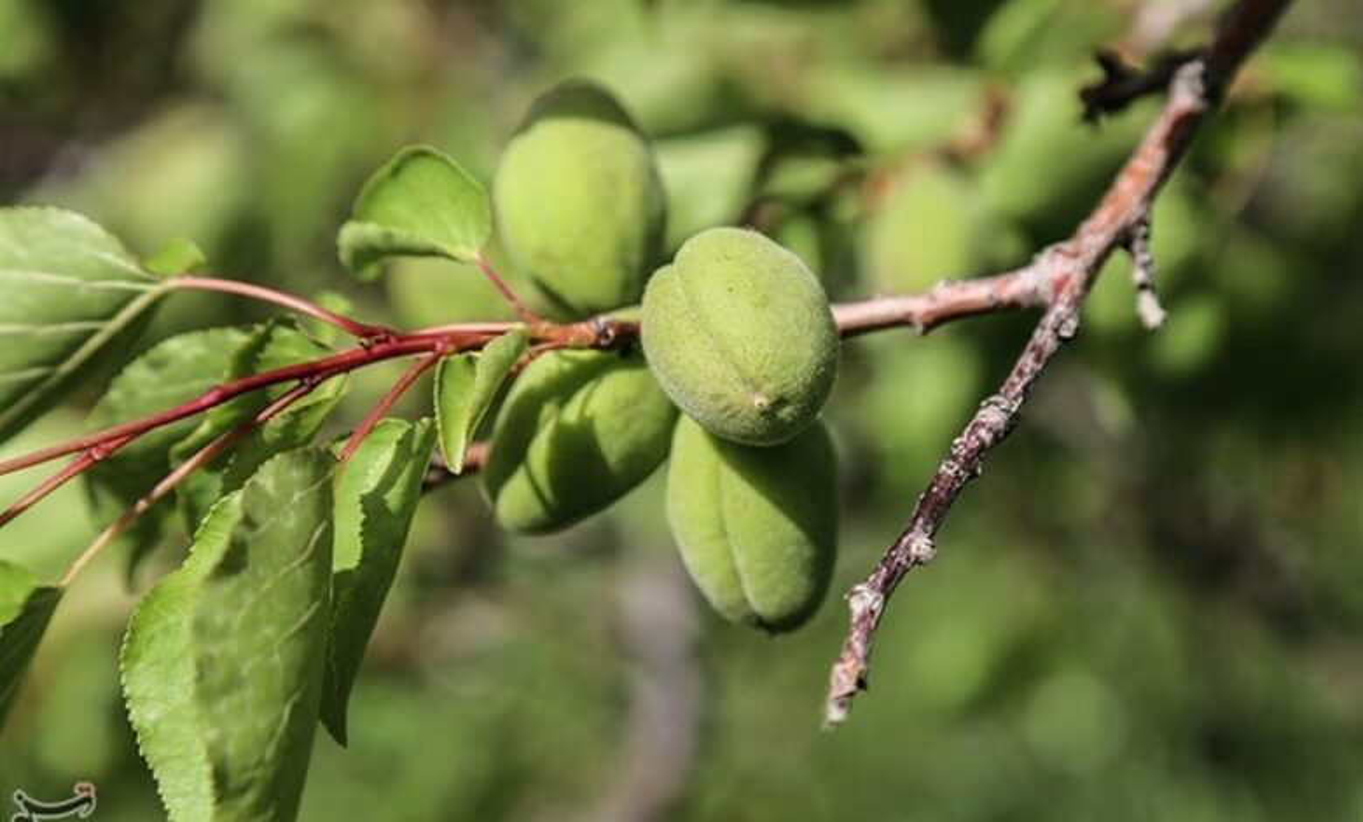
Set the gripper width for the green unripe fruit at (581, 200): how wide is it in millimeters? No need to be exact.
=> Approx. 27mm
Need depth of the green leaf at (367, 546) from the camera. Answer in millimeters. No need to be exact.
=> Approx. 331mm
What is the longest measurement of the cluster of green fruit at (689, 361) in millimeters? No need to be exact.
=> Approx. 88mm
The cluster of green fruit at (689, 361) — how wide is it in reality in millimeters? No need to be exact.
=> Approx. 58mm
